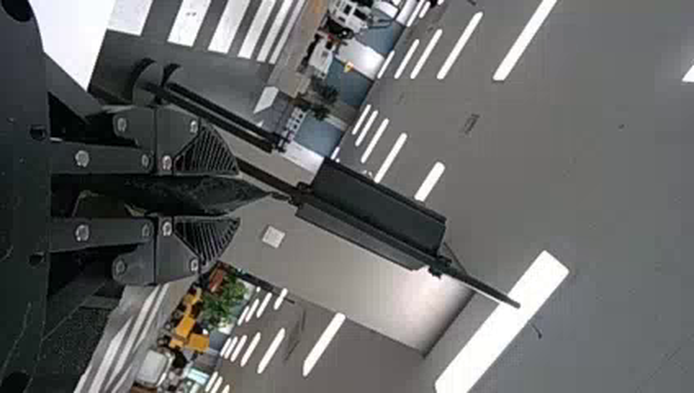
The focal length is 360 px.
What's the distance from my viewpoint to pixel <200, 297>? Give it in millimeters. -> 9153 millimeters
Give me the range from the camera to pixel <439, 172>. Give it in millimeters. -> 4191 millimeters
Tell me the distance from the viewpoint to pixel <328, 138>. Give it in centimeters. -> 1155.0 centimeters
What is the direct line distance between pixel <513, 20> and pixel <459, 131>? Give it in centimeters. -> 158.9 centimeters
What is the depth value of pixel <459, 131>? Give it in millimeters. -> 4259 millimeters
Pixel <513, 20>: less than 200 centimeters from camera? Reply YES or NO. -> NO
